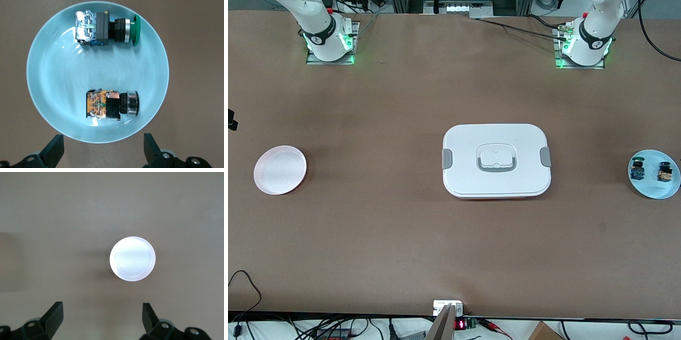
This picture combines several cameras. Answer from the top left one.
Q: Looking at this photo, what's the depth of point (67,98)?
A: That's 7.5 inches.
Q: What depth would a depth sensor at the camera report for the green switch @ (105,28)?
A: Estimated at 6.3 inches.
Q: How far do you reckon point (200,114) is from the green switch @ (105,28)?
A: approx 7.5 inches
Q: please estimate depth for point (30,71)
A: Around 6.6 inches.
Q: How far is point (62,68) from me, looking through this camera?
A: The depth is 7.3 inches.
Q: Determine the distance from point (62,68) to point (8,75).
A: ~2.9 inches
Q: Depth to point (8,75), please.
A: I'd say 7.2 inches.
